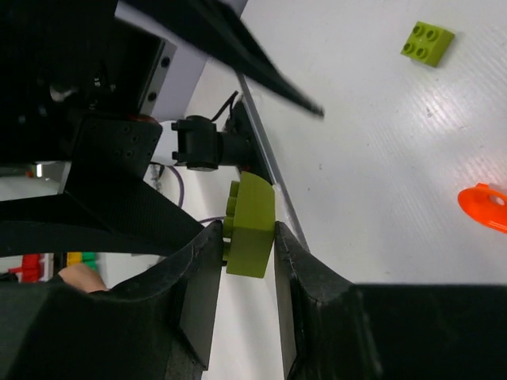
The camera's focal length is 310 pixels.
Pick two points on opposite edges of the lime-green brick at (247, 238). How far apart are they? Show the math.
Actual size ≈ 5.2 cm
Edges: (242, 275), (257, 176)
Size in pixels = √((257 − 242)² + (275 − 176)²) = 100 px
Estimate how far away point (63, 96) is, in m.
0.134
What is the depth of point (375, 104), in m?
0.359
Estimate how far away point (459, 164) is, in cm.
28.3
